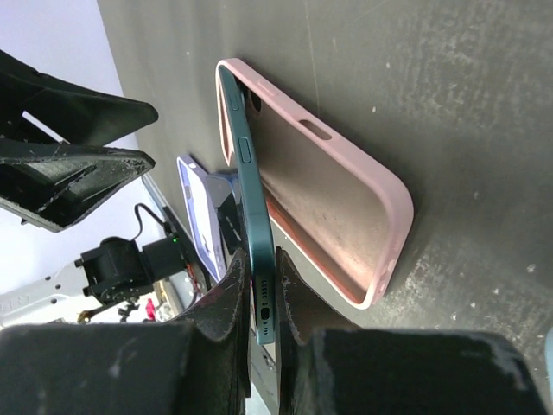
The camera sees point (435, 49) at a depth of 0.097m.
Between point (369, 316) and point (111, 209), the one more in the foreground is point (369, 316).
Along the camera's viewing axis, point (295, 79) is 0.160m out.
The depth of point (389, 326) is 0.163m.
